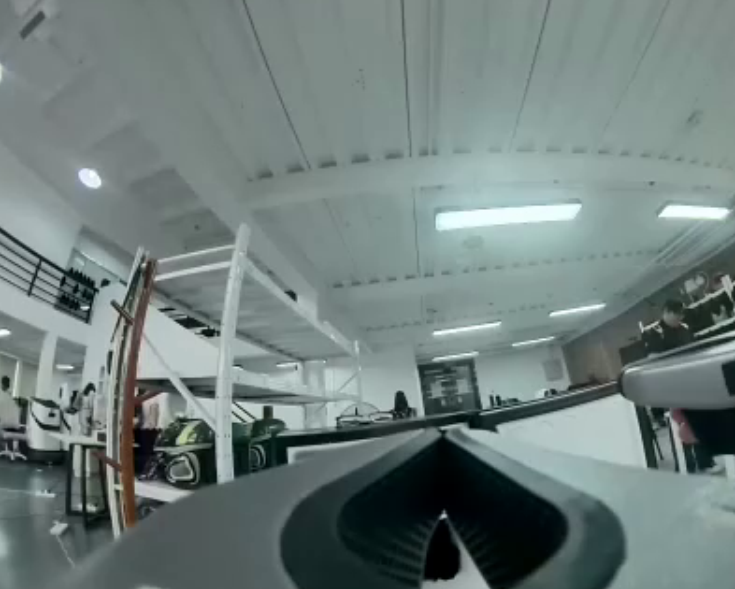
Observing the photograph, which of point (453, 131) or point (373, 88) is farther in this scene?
point (453, 131)

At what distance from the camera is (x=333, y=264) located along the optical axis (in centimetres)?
331.4

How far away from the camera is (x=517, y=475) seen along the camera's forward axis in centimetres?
6.0

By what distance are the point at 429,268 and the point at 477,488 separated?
346.1 cm

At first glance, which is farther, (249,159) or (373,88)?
(249,159)

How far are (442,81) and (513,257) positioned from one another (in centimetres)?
245.5

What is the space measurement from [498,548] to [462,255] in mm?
3309

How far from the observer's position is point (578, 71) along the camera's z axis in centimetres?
108.9

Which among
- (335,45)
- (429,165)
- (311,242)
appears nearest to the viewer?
(335,45)

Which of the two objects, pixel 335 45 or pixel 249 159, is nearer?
pixel 335 45

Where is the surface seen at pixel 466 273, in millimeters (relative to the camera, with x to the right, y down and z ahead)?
(1279, -271, 3489)

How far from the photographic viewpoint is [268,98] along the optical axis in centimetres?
147.4

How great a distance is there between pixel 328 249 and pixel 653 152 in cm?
328.7

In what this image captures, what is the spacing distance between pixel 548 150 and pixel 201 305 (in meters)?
2.524

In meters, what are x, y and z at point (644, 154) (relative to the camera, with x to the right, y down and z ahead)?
(2.271, -1.239, 1.496)

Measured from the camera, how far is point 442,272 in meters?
3.526

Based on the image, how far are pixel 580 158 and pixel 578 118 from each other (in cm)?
38.9

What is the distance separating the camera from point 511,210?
5.999ft

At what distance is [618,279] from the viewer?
3.567 meters

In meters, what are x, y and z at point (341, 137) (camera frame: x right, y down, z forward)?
(-0.207, -1.029, 1.748)

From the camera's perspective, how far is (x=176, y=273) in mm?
1175

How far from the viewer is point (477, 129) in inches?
63.47

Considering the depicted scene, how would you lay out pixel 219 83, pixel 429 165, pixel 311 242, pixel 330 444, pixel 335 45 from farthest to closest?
pixel 311 242 > pixel 429 165 > pixel 219 83 > pixel 335 45 > pixel 330 444
